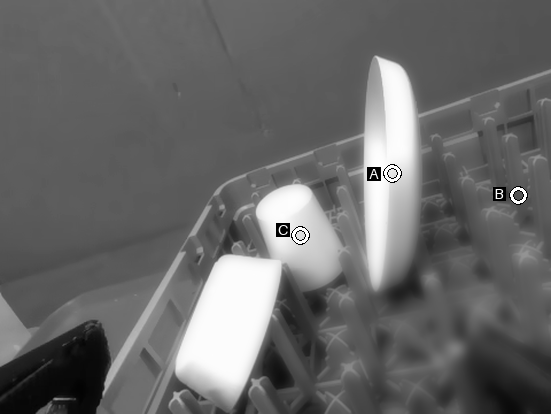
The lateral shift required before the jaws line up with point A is 2.3 inches to the right.
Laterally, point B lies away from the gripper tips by 8.7 inches to the right.
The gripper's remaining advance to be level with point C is 8.5 inches.
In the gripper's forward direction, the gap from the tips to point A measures 5.0 inches.
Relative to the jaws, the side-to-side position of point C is 0.5 inches to the right.
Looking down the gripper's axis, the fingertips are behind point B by 10.1 inches.
